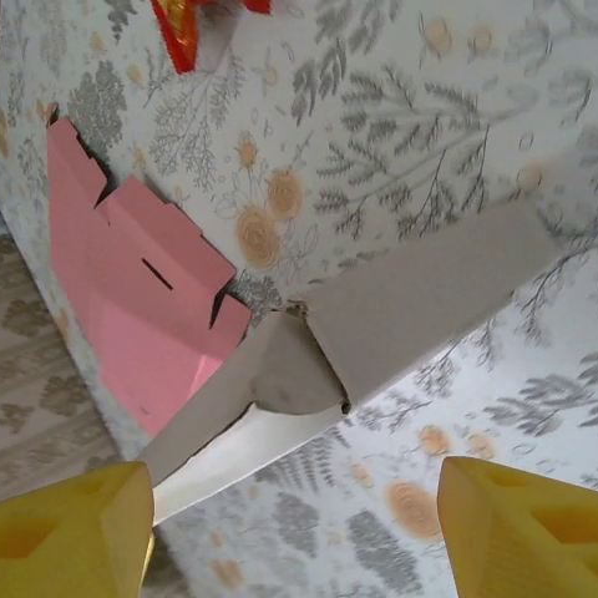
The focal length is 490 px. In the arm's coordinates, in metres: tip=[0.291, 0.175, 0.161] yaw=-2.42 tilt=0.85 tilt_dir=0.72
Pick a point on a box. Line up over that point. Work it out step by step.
Box: at (386, 324)
Spot straight below the gripper: (585, 278)
Offset right in the image ≈ -0.010 m
Offset up in the image ≈ 0.016 m (measured in the arm's xy plane; from this camera angle, the point appears below the landing spot)
Image right, in the arm's axes = (cos(yaw), sin(yaw)) = (cos(-2.42), sin(-2.42)) = (-0.751, -0.661)
Image up, in the arm's axes = (-sin(yaw), cos(yaw)) = (0.661, -0.751)
Move = offset right × image right + offset up × image up = -0.010 × (-0.751, -0.661) + 0.016 × (0.661, -0.751) = (0.018, -0.005) m
Goal = tip + move = (0.291, 0.175) + (0.018, -0.005) = (0.309, 0.170) m
Distance to move = √(0.018² + (-0.005)²) = 0.019 m
Lined up before moving (within 0.02 m)? 0.019 < 0.02, so yes
